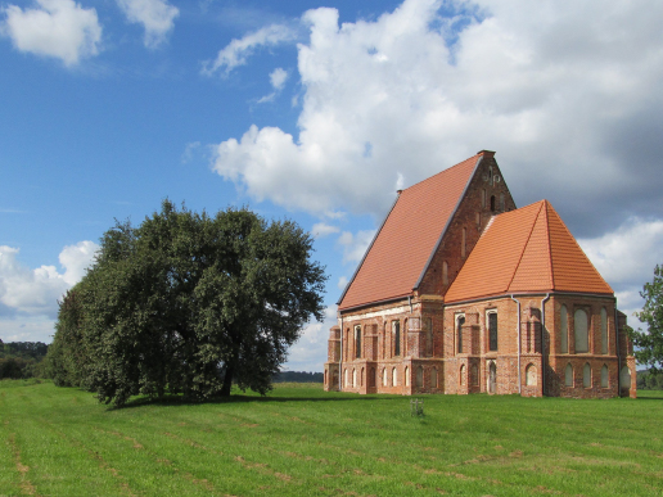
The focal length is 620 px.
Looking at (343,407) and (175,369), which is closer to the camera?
(343,407)

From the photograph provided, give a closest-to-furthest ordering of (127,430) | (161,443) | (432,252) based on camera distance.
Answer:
(161,443) → (127,430) → (432,252)

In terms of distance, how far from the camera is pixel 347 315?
178 ft

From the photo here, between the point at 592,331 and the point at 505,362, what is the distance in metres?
5.26

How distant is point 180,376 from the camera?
109 ft

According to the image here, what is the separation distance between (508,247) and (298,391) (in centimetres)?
2111

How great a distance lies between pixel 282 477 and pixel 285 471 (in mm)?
594

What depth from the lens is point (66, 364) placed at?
190 feet

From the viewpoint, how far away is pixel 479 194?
4614 cm

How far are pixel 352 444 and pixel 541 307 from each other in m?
23.3

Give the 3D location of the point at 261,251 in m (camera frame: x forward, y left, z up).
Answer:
(33.84, 3.85, -0.16)

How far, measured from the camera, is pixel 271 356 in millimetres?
34434

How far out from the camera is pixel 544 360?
118ft

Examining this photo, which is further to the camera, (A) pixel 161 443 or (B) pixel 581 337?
(B) pixel 581 337

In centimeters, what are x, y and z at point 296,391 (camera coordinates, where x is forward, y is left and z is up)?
(5117, 296, -1196)

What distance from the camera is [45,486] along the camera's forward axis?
1114 centimetres

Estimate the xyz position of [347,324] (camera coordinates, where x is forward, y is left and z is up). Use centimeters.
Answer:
(5412, -139, -668)

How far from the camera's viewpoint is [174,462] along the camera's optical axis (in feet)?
44.4

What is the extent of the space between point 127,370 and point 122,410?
2152 mm

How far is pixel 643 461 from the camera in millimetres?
13749

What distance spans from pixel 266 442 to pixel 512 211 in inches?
1279

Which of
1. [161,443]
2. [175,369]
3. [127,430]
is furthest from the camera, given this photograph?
[175,369]
